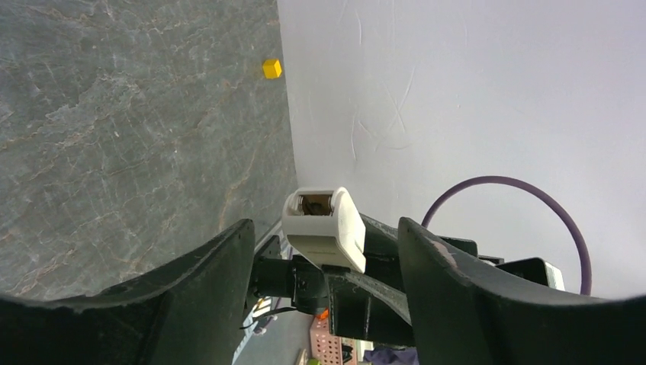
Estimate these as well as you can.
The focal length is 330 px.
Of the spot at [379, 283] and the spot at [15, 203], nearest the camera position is the spot at [379, 283].
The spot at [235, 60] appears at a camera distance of 20 inches.
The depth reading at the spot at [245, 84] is 21 inches.
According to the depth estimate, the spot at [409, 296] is 5 inches from the camera.
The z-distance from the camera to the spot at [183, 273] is 3 inches.
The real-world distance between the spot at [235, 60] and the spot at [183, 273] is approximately 19 inches.
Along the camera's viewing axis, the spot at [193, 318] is 3 inches out.
